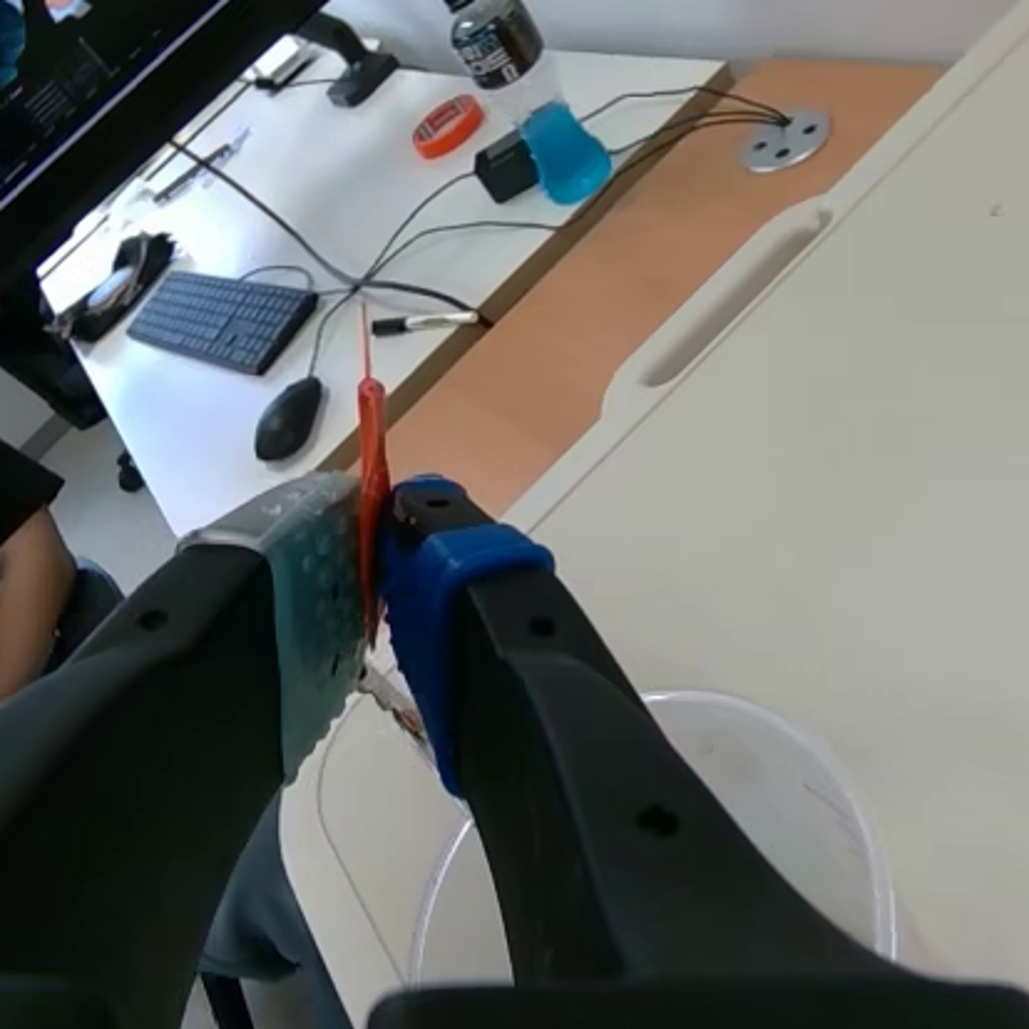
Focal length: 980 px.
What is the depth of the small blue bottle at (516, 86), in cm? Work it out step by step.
Actual size ≈ 6.0 cm
Edges: (490, 103), (550, 67)
Apparent size = √((550 − 490)² + (103 − 67)²) = 70 px
Distance = focal length × actual size / apparent size = 980 × 6.0 / 70 = 84.0 cm
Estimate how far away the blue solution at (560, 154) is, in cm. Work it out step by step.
Actual size ≈ 9.1 cm
Edges: (527, 118), (594, 191)
Apparent size = √((594 − 527)² + (191 − 118)²) = 99 px
Distance = focal length × actual size / apparent size = 980 × 9.1 / 99 = 90.1 cm
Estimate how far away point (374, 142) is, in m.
1.29
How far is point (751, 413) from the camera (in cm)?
34.5
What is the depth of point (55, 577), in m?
1.12
